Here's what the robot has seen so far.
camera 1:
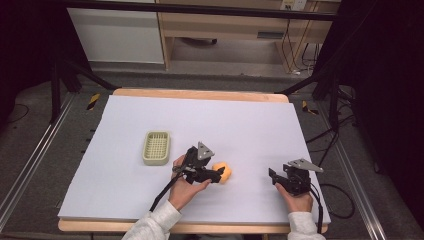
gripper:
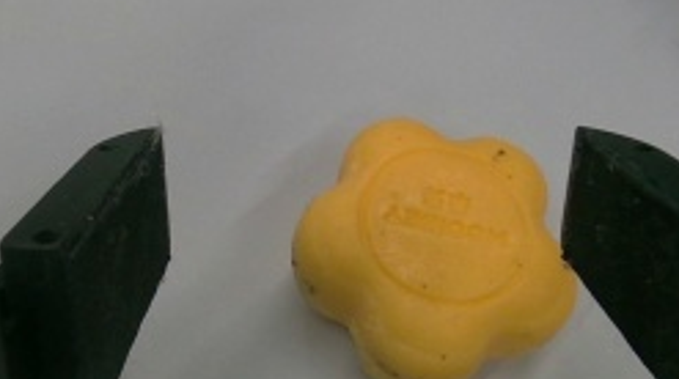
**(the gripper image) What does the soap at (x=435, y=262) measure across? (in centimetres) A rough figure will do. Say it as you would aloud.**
six centimetres

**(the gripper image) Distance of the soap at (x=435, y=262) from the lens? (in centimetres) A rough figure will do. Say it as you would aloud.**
thirteen centimetres

